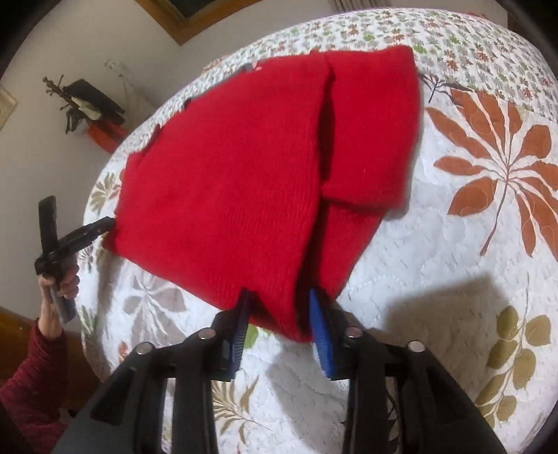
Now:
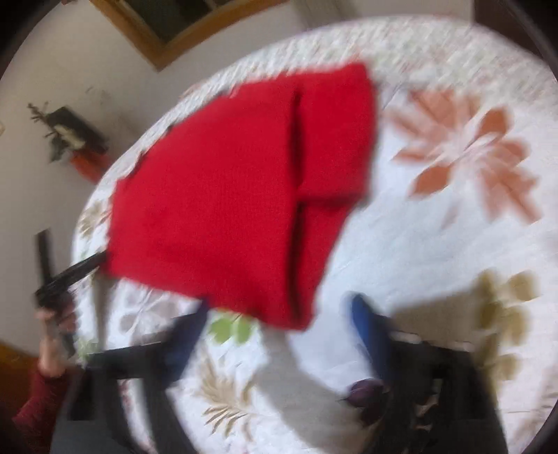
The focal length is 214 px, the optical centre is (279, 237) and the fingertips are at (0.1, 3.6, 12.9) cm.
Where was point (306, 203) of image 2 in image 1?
[329, 203]
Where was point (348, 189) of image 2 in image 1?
[380, 196]
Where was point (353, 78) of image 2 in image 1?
[393, 67]
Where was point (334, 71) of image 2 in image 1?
[374, 55]
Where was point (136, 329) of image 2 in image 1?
[140, 313]
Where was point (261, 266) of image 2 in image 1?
[271, 268]
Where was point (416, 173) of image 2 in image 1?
[455, 188]
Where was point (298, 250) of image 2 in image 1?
[314, 257]
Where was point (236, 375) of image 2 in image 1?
[236, 380]
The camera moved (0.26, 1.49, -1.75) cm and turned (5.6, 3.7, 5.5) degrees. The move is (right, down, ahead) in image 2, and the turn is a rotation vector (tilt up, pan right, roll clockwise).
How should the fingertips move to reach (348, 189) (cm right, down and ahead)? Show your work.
Match in image 1: (380, 196)
Lens distortion: small
With the camera's turn undone = (380, 196) rotated by (-5.6, -3.7, -5.5) degrees = (359, 210)
Parallax in y = 210 - 189 = 21 px
Pixels from centre = 210 - 237 = -27 px
Depth = (focal length * move down - pixels from centre * move ahead) / parallax = (214 * 1.49 - (-27) * (-1.75)) / 21 = (318.86 - 47.25) / 21 = 271.61 / 21 = 12.9 cm
Right of the camera: about 4.4 cm
Down from the camera: about -3.1 cm
From the fingertips = (right, down, depth) - fingertips = (4.4, -3.1, 12.9) - (0.1, 3.6, 12.9) = (4.3, -6.7, 0.0) cm
If I closed now, would that point be between the fingertips? no
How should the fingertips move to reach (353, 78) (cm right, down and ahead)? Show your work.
Match in image 1: (393, 67)
Lens distortion: too large to triangulate
Depth: about 15.5 cm
Right of the camera: about 7.1 cm
Down from the camera: about -15.4 cm
From the fingertips = (right, down, depth) - fingertips = (7.1, -15.4, 15.5) - (0.1, 3.6, 12.9) = (7.0, -19.0, 2.6) cm
If I closed now, would that point be between the fingertips? no
